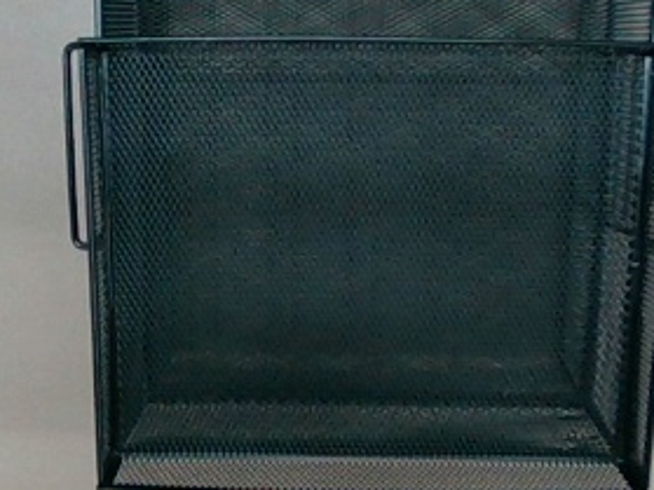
<question>What's the camera depth reading for the point at column 603, row 209?</question>
<answer>46.2 centimeters</answer>
<question>Length of the straight line joining the point at column 643, row 167 and the point at column 603, row 209?</question>
<answer>6.3 centimeters</answer>
<question>What's the depth to the point at column 643, row 167?</question>
<answer>40.2 centimeters</answer>
<question>Range to the point at column 181, row 275?</question>
<answer>53.8 centimeters</answer>
<question>In terms of depth, which comes first from the camera: the point at column 99, row 261 or the point at column 205, row 123?</question>
<answer>the point at column 99, row 261</answer>
